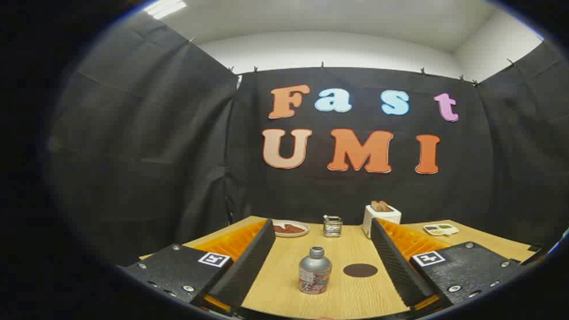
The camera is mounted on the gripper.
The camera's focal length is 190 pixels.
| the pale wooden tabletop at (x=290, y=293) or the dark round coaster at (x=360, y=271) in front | The pale wooden tabletop. |
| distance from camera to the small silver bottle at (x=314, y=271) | 342 millimeters. |
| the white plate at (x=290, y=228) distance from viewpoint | 869 millimeters. |
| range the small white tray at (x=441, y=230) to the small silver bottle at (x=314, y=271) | 790 millimeters. |
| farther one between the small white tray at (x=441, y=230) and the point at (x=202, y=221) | The point at (x=202, y=221). |
